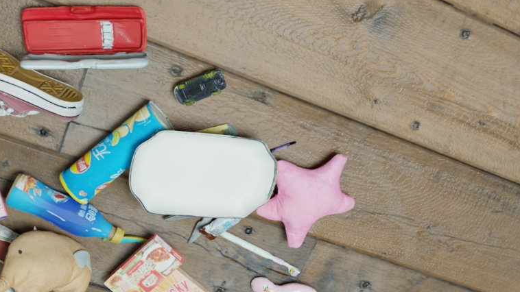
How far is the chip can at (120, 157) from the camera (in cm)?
110.9
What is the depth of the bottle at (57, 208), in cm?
115.0
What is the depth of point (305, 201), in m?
1.144
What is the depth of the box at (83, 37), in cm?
100.9
